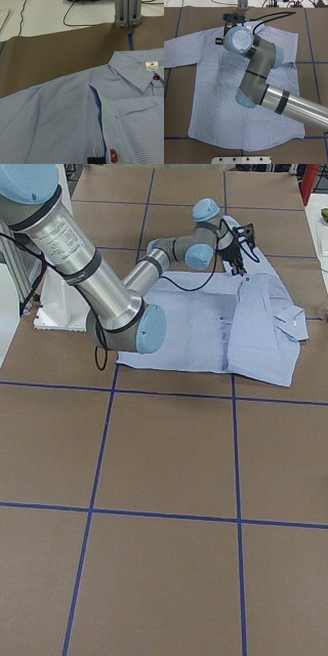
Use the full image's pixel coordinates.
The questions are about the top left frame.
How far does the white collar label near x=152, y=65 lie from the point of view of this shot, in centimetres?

35.5 centimetres

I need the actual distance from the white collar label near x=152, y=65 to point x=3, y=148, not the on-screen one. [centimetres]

37.0 centimetres

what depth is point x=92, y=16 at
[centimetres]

66.0 centimetres

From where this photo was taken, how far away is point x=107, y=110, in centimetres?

30.6 centimetres

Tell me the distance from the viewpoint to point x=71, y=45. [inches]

17.6 inches

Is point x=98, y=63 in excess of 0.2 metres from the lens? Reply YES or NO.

YES

